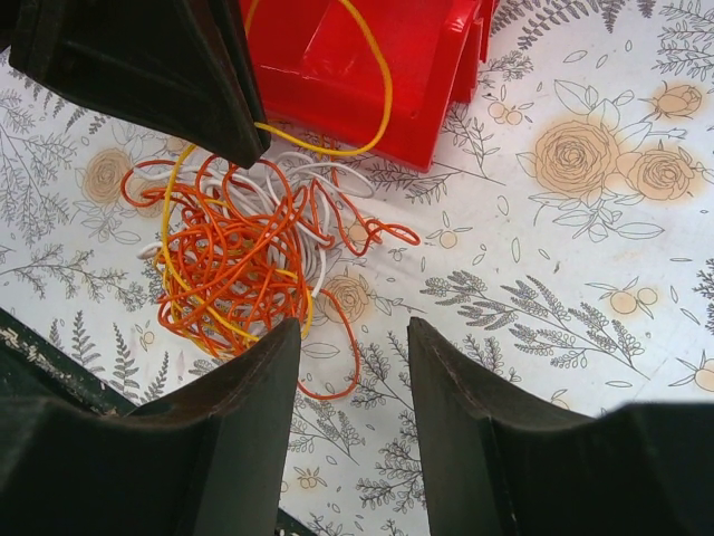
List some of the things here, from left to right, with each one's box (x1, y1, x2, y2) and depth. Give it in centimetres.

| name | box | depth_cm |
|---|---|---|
| orange cord | [120, 155, 419, 401] | 22.1 |
| red plastic bin | [249, 0, 495, 171] | 26.8 |

